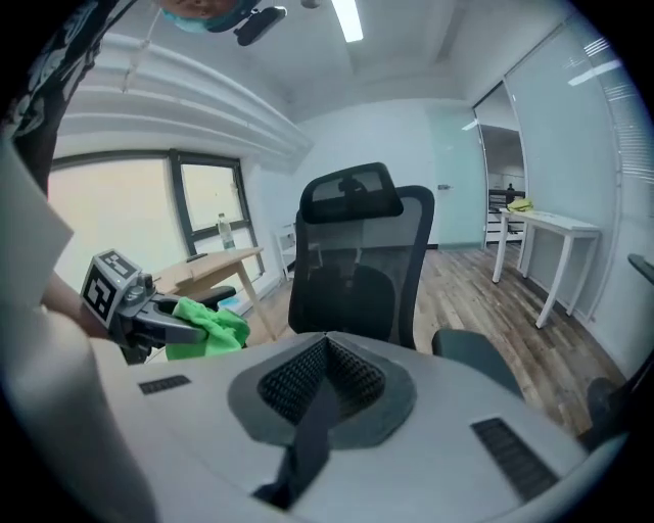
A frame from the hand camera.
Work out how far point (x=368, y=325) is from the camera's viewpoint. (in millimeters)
473 millimeters.

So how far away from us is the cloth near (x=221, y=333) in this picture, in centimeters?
17.6 centimeters.

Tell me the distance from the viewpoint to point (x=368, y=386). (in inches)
2.6 inches.

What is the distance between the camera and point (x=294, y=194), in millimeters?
2655 millimeters.

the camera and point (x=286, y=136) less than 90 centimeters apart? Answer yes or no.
No.

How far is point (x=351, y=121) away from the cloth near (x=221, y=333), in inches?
117.9 inches.

